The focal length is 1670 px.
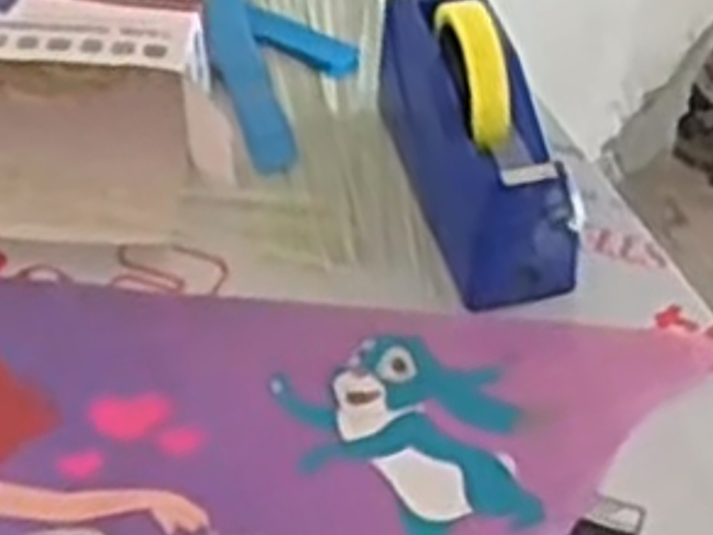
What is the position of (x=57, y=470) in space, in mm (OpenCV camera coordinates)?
(-156, 106, 901)

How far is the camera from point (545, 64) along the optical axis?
1.546m

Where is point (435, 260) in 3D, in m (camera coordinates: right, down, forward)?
(0.048, -0.004, 1.001)

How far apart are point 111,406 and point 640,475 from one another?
291mm

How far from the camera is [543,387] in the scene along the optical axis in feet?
3.054

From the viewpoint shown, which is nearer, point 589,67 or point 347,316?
point 347,316

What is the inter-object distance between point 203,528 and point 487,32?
0.322 meters

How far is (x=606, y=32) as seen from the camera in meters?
1.559

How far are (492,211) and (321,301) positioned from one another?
12.0 cm

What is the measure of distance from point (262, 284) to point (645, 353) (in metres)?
0.229

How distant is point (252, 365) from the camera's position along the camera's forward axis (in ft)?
3.120

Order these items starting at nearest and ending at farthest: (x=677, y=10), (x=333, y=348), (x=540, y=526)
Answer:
(x=540, y=526) → (x=333, y=348) → (x=677, y=10)

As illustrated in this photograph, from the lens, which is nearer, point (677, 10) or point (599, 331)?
point (599, 331)

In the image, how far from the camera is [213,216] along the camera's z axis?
1.034 metres

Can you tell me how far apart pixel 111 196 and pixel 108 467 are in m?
0.207

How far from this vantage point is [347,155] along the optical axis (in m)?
1.070

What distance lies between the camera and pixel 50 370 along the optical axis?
0.953 metres

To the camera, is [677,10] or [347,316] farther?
[677,10]

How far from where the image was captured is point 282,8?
1.181m

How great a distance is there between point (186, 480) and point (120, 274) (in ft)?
0.535

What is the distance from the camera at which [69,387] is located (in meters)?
0.942

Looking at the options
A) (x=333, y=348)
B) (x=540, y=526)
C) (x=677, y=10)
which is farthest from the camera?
(x=677, y=10)

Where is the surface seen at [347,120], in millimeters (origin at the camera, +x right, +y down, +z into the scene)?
(-5, -96, 1091)
